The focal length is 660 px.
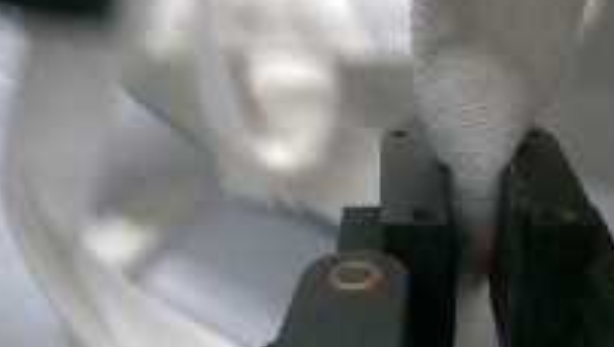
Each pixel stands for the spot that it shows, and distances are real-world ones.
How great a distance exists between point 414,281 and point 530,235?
0.016 metres

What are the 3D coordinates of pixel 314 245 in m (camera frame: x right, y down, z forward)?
(0.003, 0.024, 0.225)

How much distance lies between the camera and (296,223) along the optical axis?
0.232 meters

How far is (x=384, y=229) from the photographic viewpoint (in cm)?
8.1

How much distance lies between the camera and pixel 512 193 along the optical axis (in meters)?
0.082

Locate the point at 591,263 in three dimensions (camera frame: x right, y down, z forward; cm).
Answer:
(3.3, 1.0, 7.2)

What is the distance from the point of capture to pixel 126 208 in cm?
25.1

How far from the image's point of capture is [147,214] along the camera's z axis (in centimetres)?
24.8

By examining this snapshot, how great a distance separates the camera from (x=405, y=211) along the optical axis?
0.082 meters

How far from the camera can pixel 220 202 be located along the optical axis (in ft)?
0.810

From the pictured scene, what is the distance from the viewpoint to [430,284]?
0.265ft

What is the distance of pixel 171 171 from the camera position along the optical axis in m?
0.265

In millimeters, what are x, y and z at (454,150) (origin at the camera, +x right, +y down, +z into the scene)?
(21, -3, 92)
